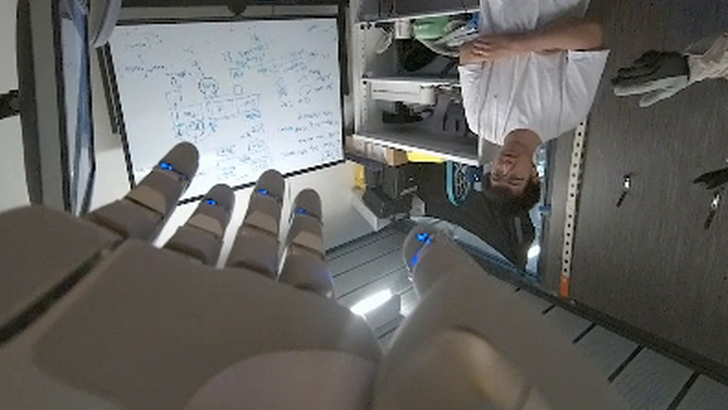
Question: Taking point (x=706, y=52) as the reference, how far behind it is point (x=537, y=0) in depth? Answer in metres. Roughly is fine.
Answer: It's 0.3 metres deeper.

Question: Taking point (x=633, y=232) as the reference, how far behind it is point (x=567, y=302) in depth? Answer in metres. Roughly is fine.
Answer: It's 0.3 metres deeper.

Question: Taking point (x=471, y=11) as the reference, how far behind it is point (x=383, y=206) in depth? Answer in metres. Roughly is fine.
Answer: It's 0.7 metres deeper.

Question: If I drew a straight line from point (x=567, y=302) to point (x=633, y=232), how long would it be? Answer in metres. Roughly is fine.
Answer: I'd say 0.5 metres.

